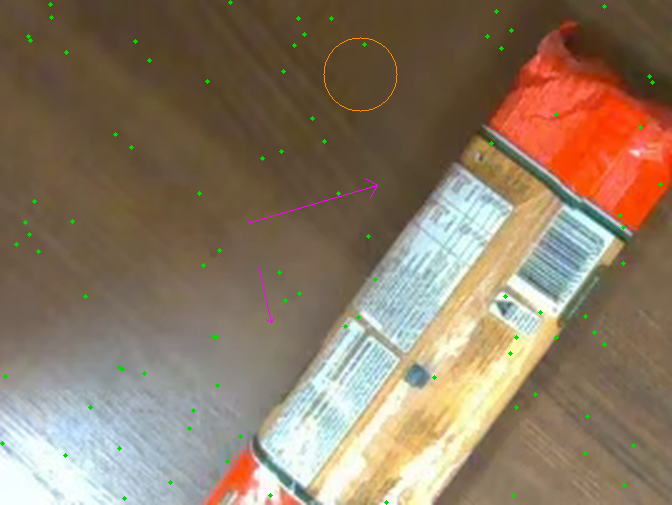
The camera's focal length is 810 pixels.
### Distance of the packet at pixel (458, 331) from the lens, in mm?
353 mm

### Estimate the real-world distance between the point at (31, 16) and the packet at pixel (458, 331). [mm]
292 mm

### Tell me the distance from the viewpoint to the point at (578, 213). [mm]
336 mm

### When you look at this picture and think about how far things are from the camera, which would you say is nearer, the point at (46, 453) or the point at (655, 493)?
the point at (655, 493)

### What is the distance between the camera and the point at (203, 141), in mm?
438 mm

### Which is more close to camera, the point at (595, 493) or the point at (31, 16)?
the point at (595, 493)

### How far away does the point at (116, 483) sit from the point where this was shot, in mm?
448 mm

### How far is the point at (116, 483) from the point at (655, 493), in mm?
273 mm

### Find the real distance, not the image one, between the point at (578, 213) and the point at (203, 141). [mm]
200 mm

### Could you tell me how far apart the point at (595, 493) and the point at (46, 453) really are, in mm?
287 mm

